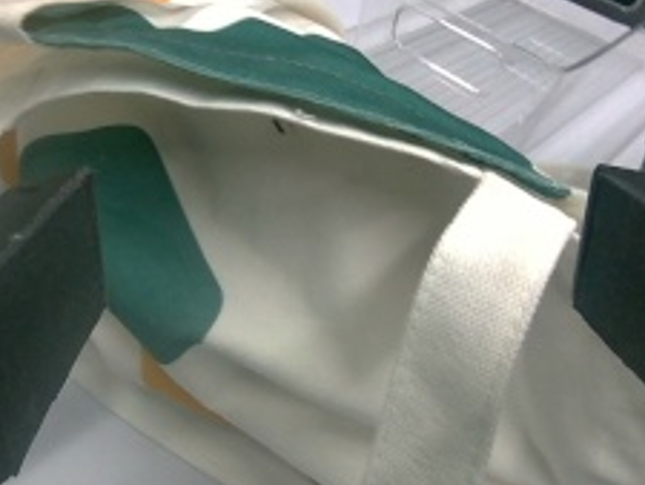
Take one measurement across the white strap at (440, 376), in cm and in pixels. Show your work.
True size ≈ 2.1 cm
Opposite edges: (400, 362), (500, 397)
Size in the image = sqrt((500 - 400)^2 + (397 - 362)^2) = 106 px
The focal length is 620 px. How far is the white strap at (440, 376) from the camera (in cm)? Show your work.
Depth = focal length * true size / size in the image = 620 * 2.1 / 106 = 12.3 cm
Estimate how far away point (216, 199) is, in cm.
22.1
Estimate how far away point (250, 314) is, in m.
0.197
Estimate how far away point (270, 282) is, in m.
0.203
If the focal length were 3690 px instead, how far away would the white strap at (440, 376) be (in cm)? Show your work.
Depth = focal length * true size / size in the image = 3690 * 2.1 / 106 = 73.1 cm
